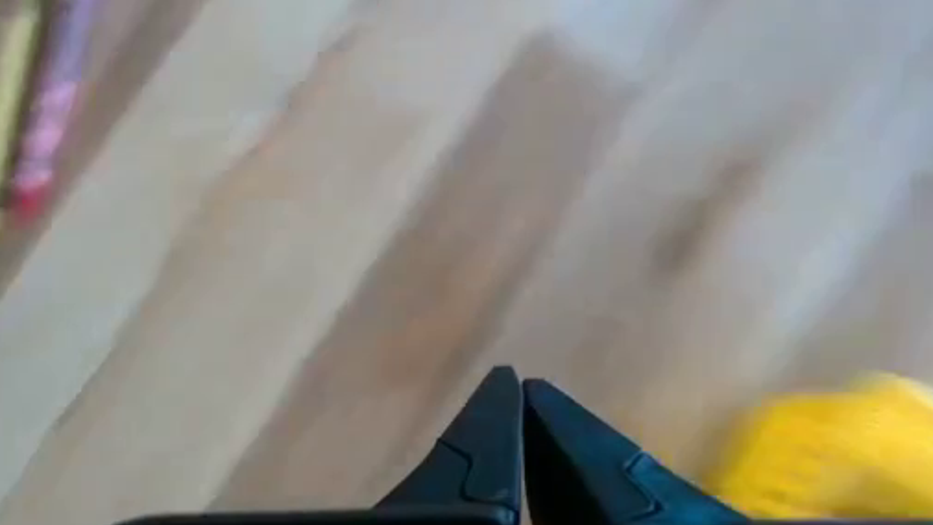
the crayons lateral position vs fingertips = Left: 15.2 cm
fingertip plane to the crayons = 9.2 cm
